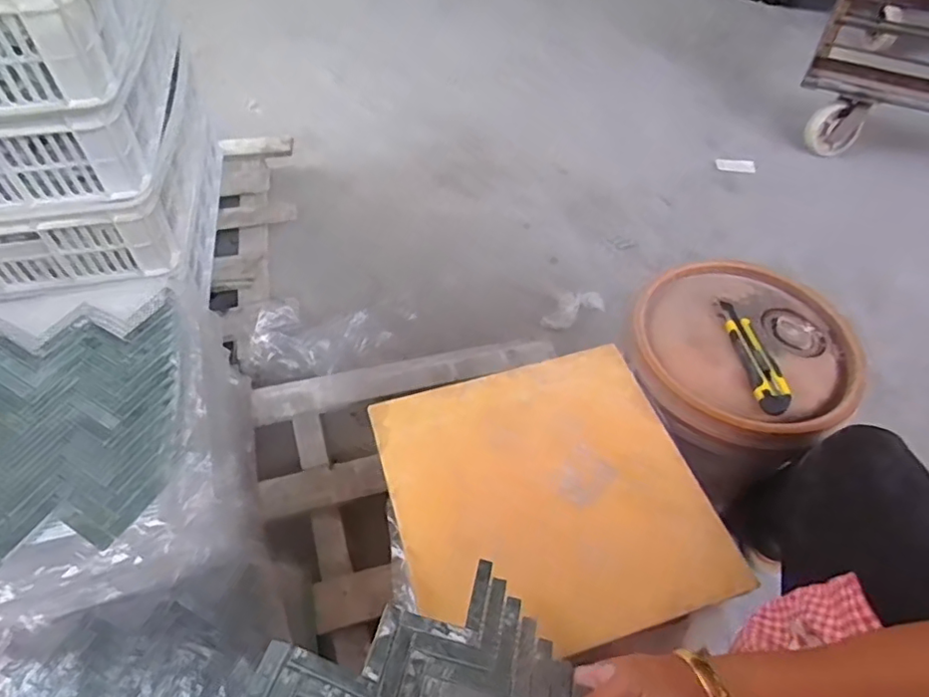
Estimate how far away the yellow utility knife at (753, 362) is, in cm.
72.9
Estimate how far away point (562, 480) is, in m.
0.629
